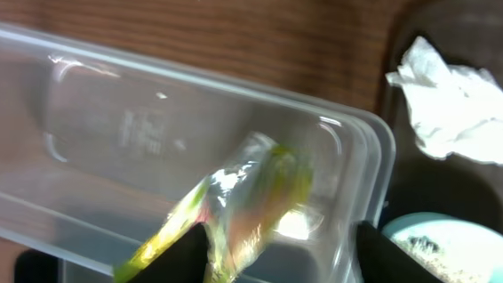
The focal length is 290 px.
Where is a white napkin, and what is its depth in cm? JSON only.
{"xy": [462, 117], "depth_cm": 20.3}
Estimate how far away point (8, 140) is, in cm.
29.2
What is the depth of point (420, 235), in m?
0.213
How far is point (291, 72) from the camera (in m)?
0.246
